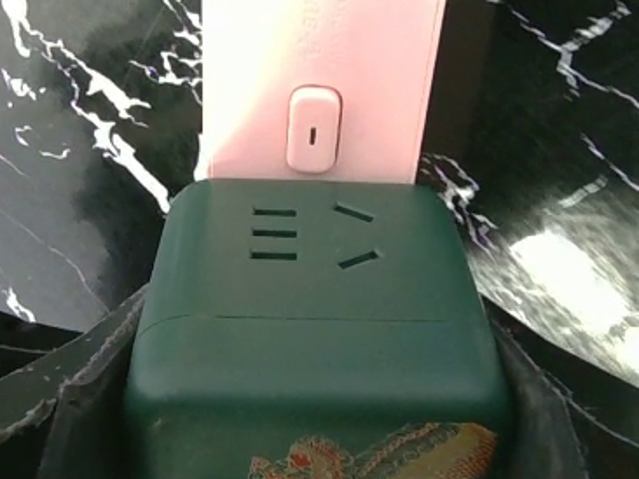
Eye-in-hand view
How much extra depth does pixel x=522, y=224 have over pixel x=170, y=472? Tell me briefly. 6 cm.
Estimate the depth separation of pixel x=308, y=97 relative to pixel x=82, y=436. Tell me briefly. 3 cm farther.
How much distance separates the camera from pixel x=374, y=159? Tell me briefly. I'd say 13 cm.
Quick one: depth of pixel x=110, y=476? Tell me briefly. The depth is 11 cm.
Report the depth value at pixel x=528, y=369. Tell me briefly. It's 10 cm away.
